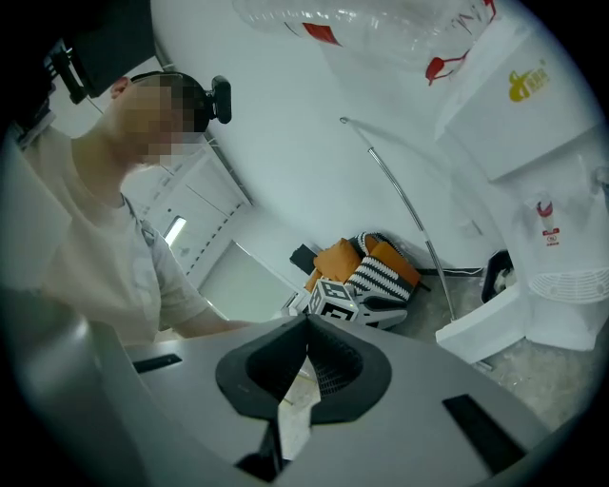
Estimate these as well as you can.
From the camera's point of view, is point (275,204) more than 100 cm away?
Yes
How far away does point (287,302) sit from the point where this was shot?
314.0 cm
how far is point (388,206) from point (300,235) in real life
248.6 cm
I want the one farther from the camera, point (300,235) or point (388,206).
Point (300,235)
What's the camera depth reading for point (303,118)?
55.1 cm
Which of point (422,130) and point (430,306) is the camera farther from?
Point (430,306)
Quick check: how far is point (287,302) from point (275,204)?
219.7 cm
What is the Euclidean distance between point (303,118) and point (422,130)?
51.3 cm
